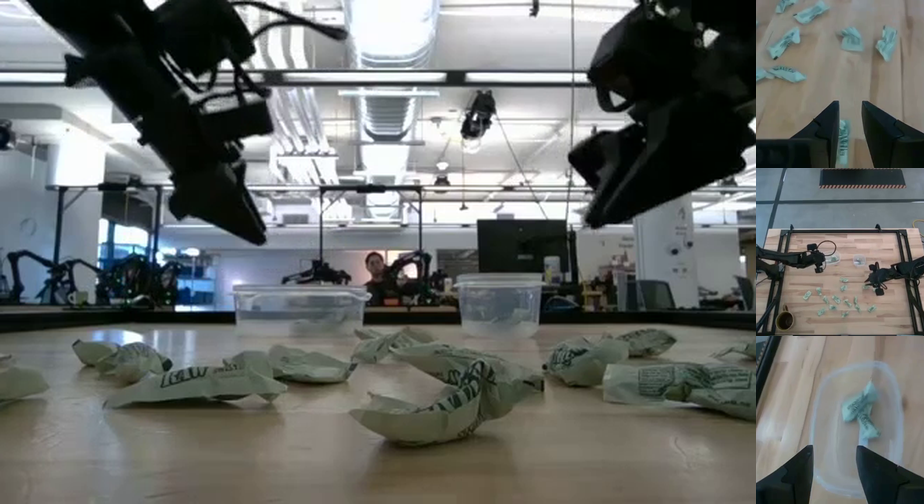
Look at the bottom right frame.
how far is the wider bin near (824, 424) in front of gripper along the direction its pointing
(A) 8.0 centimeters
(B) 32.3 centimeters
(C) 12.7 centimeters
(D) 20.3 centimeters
(C)
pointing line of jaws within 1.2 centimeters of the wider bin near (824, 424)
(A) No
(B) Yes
(A)
